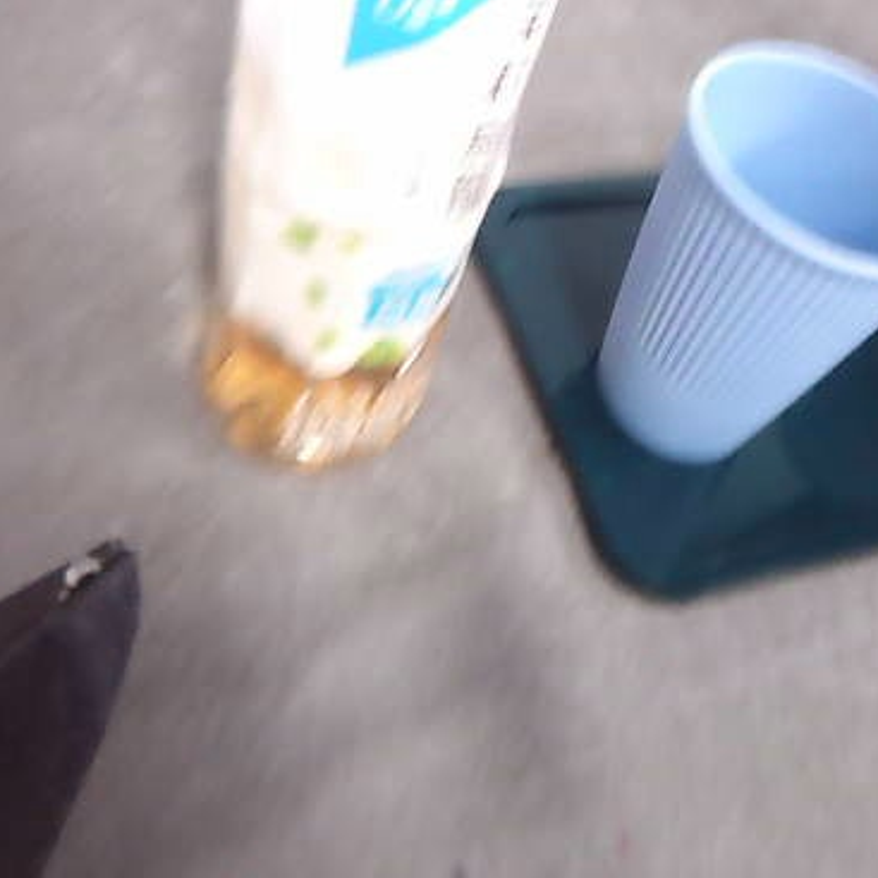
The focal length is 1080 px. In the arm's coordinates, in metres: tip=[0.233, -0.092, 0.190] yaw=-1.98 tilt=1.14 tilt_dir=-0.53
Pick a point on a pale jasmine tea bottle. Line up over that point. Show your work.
Pale jasmine tea bottle: at (398, 89)
Going straight down, the gripper lands: below the image
Error right in the image ≈ -0.025 m
Error up in the image ≈ 0.109 m
Image right, in the arm's axes = (cos(yaw), sin(yaw)) = (cos(-1.98), sin(-1.98)) = (-0.398, -0.917)
Image up, in the arm's axes = (-sin(yaw), cos(yaw)) = (0.917, -0.398)
Move = error right × image right + error up × image up = -0.025 × (-0.398, -0.917) + 0.109 × (0.917, -0.398) = (0.110, -0.020) m
Goal = tip + move = (0.233, -0.092) + (0.110, -0.020) = (0.343, -0.112) m
Distance to move = √(0.110² + (-0.020)²) = 0.112 m
Lined up before the move (within 0.02 m)? 0.112 ≥ 0.02, so no
